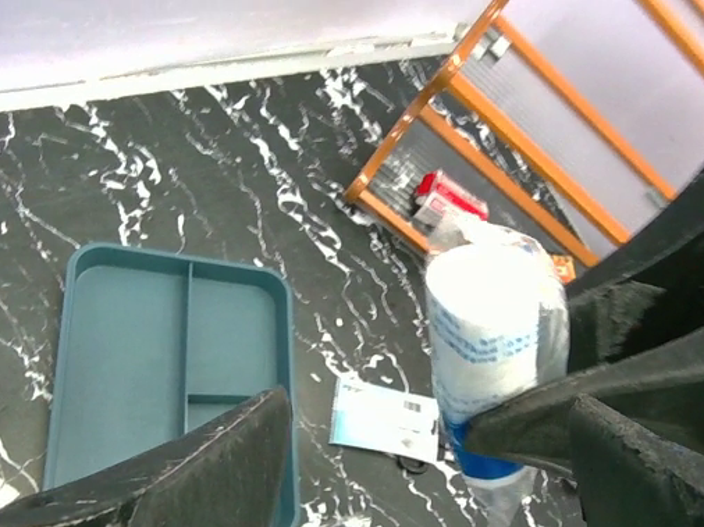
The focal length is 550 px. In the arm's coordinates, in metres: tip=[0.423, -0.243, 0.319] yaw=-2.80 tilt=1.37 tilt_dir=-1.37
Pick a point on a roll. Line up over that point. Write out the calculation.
Roll: pixel (491, 346)
Where the gripper would land: (185, 522)
Gap right in the picture ≈ -0.001 m
Gap up in the picture ≈ 0.007 m
Picture right, in the arm's axes = (cos(yaw), sin(yaw)) = (cos(-2.80), sin(-2.80)) = (-0.942, -0.335)
Picture up, in the arm's axes = (-sin(yaw), cos(yaw)) = (0.335, -0.942)
Move = gap right · picture right + gap up · picture up = -0.001 · (-0.942, -0.335) + 0.007 · (0.335, -0.942) = (0.003, -0.006) m
New position = tip + move = (0.423, -0.243) + (0.003, -0.006) = (0.426, -0.249) m
Length of the move = √(0.003² + (-0.006)²) = 0.007 m
Lined up before moving (within 0.02 m)? 0.007 < 0.02, so yes
